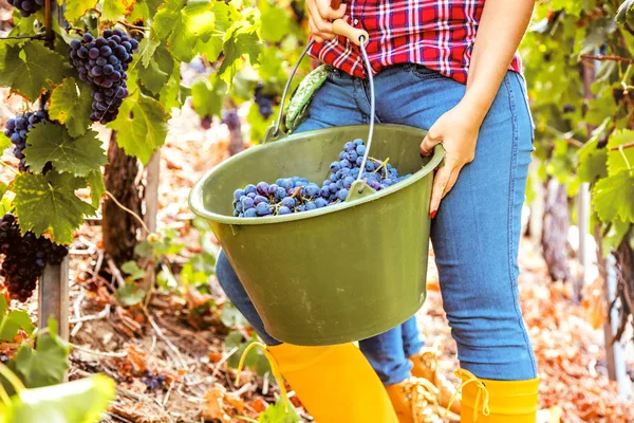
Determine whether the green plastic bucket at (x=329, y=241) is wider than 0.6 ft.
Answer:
yes
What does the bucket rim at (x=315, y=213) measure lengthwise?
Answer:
1.3 ft
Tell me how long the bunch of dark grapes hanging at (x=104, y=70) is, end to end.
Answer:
0.5 ft
